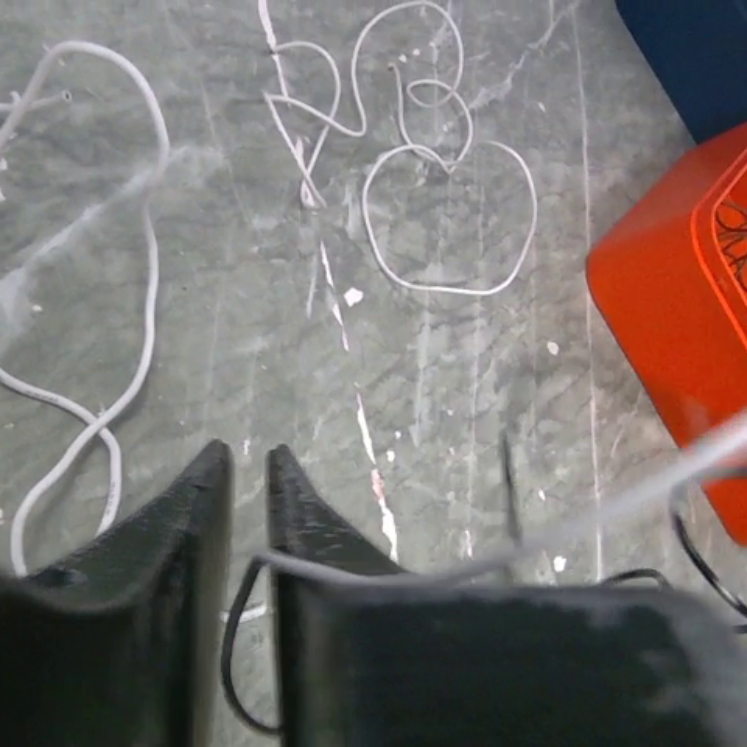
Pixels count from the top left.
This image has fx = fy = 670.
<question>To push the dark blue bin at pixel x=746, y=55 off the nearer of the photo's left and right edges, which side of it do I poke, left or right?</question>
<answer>Left.</answer>
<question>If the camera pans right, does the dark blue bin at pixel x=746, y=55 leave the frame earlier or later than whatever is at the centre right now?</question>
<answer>Later.</answer>
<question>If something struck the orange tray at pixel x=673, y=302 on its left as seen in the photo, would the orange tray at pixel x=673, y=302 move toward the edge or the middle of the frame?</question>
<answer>The edge.</answer>
